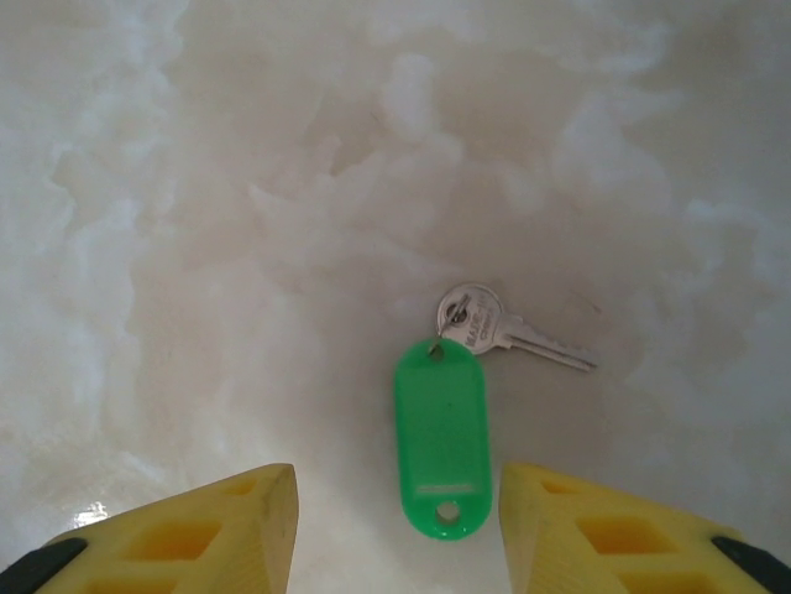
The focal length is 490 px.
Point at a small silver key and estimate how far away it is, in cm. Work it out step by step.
Location: (513, 332)
Edge pixels: (440, 300), (577, 369)
Size in pixels = √((577 - 440)² + (369 - 300)²) = 153 px
Real size ≈ 3.9 cm
Distance = focal length × real size / size in pixels = 490 × 3.9 / 153 = 12.5 cm
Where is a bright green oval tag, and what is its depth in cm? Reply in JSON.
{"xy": [441, 433], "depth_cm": 11.8}
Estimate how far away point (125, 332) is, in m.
0.130
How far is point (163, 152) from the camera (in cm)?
13.5
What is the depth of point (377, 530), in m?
0.120
